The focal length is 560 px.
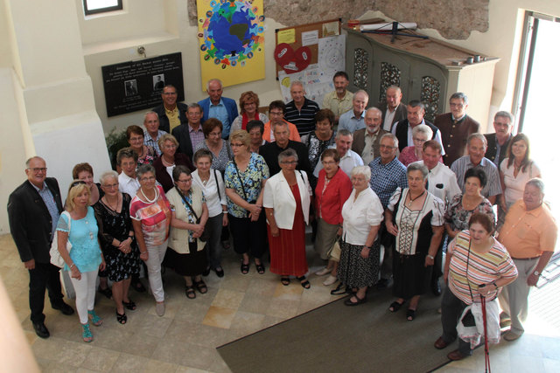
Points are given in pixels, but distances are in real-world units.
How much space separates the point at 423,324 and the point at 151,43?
4.82m

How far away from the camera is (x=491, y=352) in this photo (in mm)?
4977

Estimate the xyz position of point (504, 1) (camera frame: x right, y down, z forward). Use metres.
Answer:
(2.79, -2.31, 7.00)

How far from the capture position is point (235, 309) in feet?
18.5

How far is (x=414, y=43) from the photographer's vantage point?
26.1 ft

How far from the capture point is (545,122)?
24.2 feet

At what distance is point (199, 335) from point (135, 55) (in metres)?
3.81

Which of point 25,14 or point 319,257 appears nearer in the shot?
point 25,14

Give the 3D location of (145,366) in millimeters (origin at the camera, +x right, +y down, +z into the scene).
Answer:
(-1182, 1586, 4949)

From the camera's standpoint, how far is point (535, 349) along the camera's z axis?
16.4 feet

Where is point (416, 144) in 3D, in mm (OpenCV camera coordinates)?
(1341, -414, 5547)

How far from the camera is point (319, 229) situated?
5.89 meters

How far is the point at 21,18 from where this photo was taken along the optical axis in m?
5.34

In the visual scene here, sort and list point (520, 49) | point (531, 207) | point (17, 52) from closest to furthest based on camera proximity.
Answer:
point (531, 207), point (17, 52), point (520, 49)

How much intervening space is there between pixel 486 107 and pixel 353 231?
3.27 m

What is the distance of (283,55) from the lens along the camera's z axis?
332 inches

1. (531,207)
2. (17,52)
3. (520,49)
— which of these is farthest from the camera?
(520,49)

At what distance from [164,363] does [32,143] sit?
2.53m

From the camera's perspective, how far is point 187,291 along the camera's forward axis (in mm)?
5820

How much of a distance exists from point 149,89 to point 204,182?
99.5 inches

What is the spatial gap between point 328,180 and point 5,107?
364cm

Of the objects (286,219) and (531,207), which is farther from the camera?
(286,219)

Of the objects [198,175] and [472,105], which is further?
[472,105]
